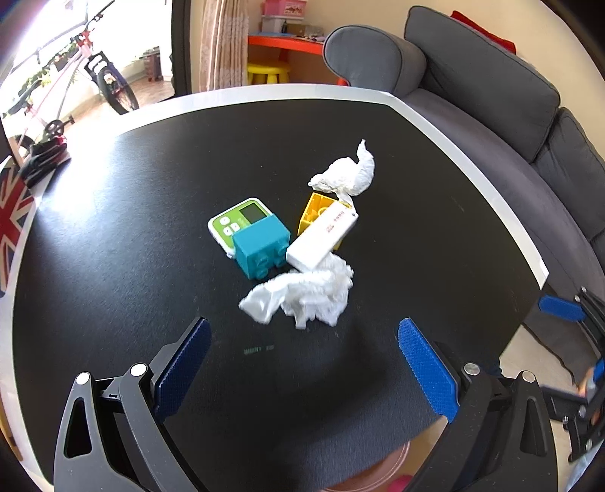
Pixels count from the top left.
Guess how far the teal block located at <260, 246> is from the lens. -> 5.2 inches
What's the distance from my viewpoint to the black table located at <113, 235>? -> 6.0 inches
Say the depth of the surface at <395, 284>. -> 6.7 inches
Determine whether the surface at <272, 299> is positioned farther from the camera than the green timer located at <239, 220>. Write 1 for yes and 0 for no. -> 0
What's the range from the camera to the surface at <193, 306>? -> 5.4 inches
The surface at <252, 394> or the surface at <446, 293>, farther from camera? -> the surface at <446, 293>
